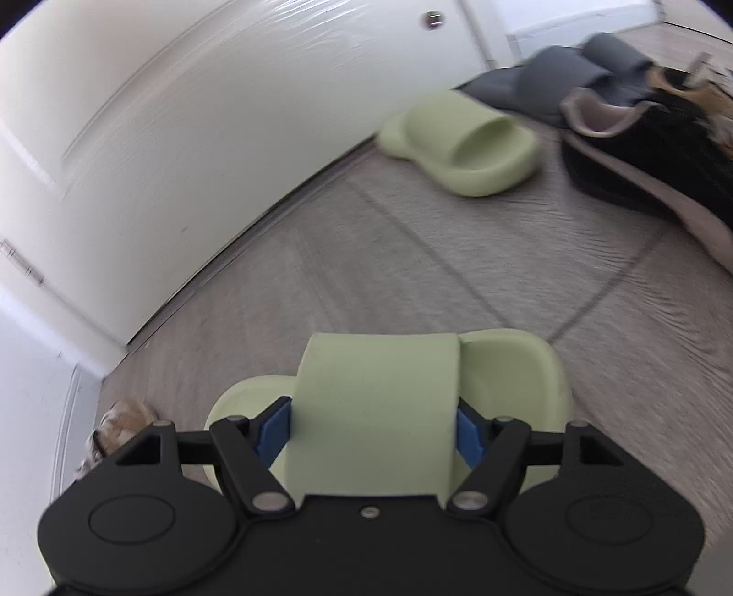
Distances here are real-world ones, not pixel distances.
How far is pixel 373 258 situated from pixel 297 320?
0.287ft

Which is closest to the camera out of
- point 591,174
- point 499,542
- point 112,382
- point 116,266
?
point 499,542

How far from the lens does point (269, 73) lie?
0.320 metres

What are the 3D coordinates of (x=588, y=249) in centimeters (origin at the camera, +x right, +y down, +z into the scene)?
(15.0, -4.7, 20.0)

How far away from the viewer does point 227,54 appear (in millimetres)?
282

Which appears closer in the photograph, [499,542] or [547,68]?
[499,542]

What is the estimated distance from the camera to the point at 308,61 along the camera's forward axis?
329 millimetres

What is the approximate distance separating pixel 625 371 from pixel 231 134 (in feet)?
1.484

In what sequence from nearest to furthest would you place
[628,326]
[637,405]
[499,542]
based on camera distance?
1. [499,542]
2. [637,405]
3. [628,326]

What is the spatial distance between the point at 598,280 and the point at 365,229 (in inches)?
8.64

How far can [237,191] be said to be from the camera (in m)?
0.399

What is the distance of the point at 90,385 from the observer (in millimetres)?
440

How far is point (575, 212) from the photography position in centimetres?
22.0

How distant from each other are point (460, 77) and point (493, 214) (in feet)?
1.065

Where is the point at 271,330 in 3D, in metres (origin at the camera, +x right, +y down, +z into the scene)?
(-0.095, 0.013, 0.310)

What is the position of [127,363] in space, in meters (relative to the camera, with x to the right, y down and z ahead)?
(-0.403, 0.076, 0.447)

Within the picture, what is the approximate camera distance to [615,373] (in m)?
0.154

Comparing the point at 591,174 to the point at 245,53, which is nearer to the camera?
the point at 591,174

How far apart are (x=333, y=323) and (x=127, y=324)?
38.5cm

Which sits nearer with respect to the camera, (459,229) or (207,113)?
(459,229)

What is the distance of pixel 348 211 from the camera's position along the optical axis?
14.32 inches

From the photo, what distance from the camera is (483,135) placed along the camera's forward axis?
257mm

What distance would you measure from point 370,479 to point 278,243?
0.342 m
